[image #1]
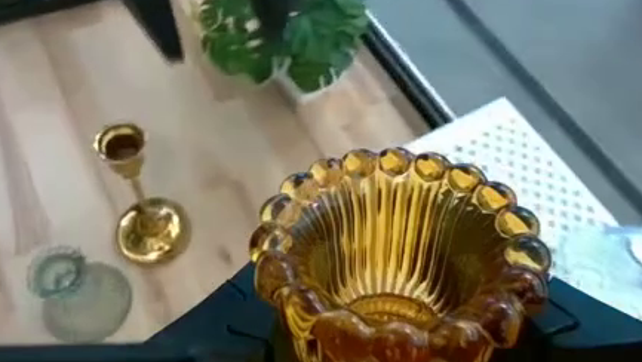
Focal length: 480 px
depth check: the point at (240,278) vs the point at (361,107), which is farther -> the point at (361,107)
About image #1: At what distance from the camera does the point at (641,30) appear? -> 2.08 metres
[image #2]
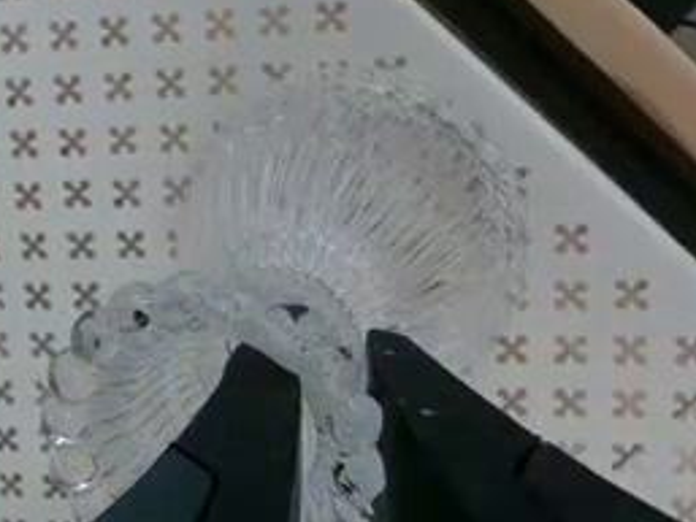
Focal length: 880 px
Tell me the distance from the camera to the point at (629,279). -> 0.17 metres
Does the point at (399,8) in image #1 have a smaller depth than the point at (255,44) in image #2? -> no
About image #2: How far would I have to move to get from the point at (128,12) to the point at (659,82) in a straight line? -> 0.19 metres
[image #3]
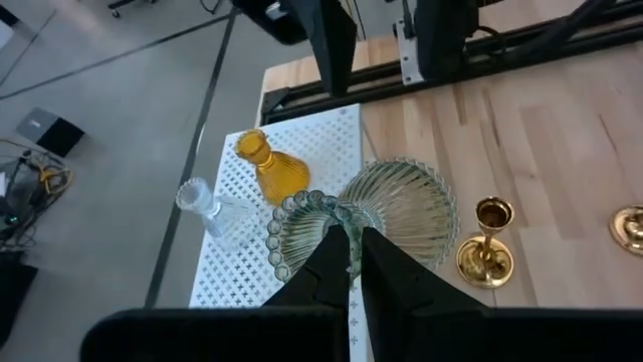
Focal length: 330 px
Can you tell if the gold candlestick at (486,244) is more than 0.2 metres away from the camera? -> yes
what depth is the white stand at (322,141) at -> 0.44 metres
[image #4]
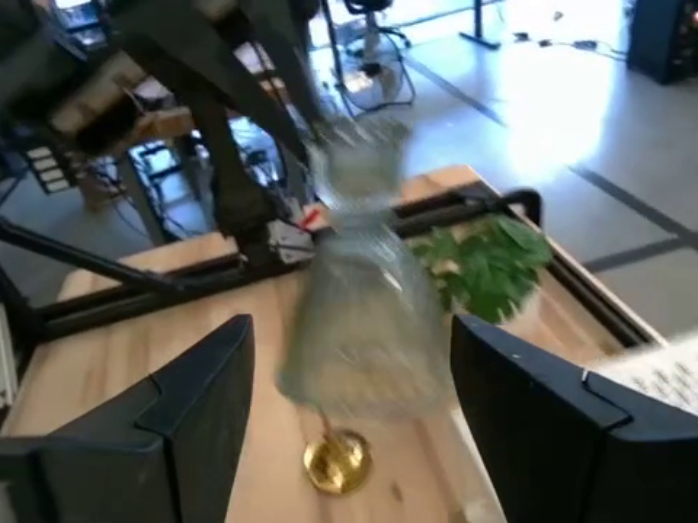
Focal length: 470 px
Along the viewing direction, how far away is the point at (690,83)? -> 2.91 metres
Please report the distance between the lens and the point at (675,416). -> 0.07 metres
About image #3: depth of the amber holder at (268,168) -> 0.38 metres
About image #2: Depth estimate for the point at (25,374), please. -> 0.18 metres
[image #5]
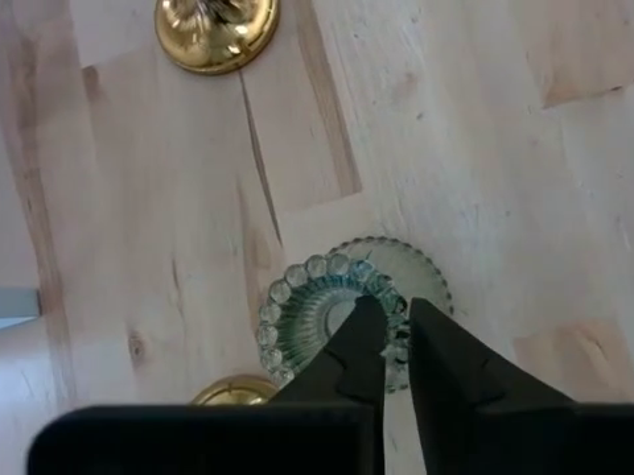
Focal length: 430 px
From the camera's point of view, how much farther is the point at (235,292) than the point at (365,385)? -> 0.11 metres
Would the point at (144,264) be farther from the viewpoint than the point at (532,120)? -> yes
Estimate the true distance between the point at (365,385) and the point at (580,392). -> 0.12 metres
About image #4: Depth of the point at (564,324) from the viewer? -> 0.55 metres
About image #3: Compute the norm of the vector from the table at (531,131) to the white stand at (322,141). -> 0.32 metres
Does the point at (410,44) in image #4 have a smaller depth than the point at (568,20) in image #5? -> no
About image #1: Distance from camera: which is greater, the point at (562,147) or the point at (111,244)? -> the point at (562,147)
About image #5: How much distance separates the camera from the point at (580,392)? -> 0.14 metres
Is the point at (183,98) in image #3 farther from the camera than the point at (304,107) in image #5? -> yes
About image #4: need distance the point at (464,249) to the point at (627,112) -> 2.81 metres
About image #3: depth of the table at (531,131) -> 0.48 metres
